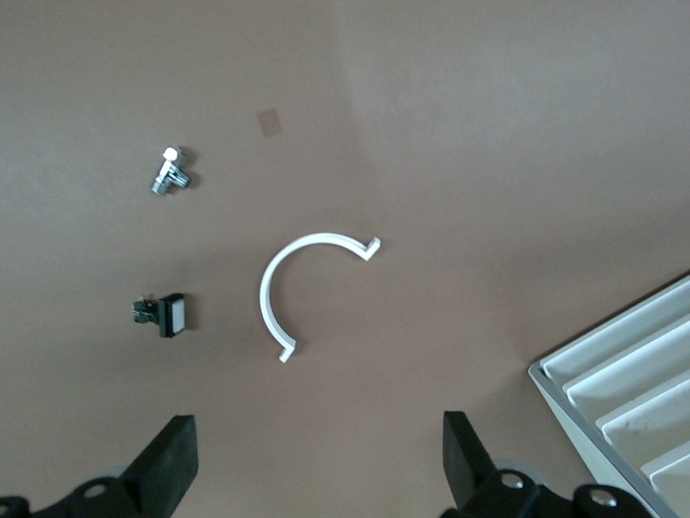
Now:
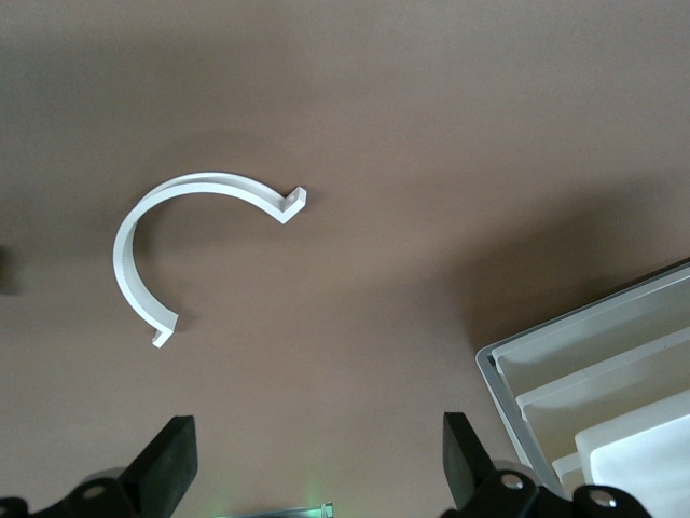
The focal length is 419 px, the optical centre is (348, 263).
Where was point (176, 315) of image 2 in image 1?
[294, 341]
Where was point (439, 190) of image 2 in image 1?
[469, 231]
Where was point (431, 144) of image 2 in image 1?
[458, 200]
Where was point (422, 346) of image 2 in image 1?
[481, 362]
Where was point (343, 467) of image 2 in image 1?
[432, 498]
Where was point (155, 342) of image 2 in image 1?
[282, 357]
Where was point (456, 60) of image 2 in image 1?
[463, 149]
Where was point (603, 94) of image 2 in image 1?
[568, 155]
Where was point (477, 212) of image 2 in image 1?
[500, 244]
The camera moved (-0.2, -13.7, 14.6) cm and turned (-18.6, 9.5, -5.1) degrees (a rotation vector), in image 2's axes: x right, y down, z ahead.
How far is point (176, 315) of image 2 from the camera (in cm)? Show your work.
In image 1: (294, 341)
Lens distortion: small
With the camera's turn undone = (294, 341) rotated by (18.6, -9.5, 5.1) degrees = (220, 195)
Disparity in y = 195 - 315 = -120 px
Pixels from centre = 195 - 263 = -68 px
Depth = (focal length × move down - pixels from centre × move ahead) / disparity = (419 × (-13.7) - (-68) × 14.6) / (-120) = (-5740.3 - (-992.8)) / (-120) = -4747.5 / (-120) = 39.6 cm
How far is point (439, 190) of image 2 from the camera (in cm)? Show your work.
In image 1: (469, 231)
Lens distortion: small
With the camera's turn undone = (469, 231) rotated by (18.6, -9.5, 5.1) degrees = (411, 98)
Disparity in y = 98 - 190 = -92 px
Pixels from centre = 98 - 263 = -165 px
Depth = (focal length × move down - pixels from centre × move ahead) / disparity = (419 × (-13.7) - (-165) × 14.6) / (-92) = (-5740.3 - (-2409)) / (-92) = -3331.3 / (-92) = 36.2 cm
